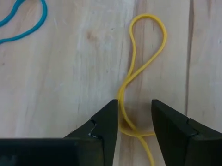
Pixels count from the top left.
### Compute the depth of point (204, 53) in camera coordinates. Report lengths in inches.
I'd estimate 4.0 inches.

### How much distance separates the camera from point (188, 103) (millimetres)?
Looks like 101 millimetres.

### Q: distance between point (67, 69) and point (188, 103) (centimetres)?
Estimated: 9.5 centimetres.

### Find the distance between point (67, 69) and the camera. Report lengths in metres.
Close to 0.123 metres.

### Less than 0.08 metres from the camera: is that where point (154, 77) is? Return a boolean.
false

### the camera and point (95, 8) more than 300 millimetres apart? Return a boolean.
false

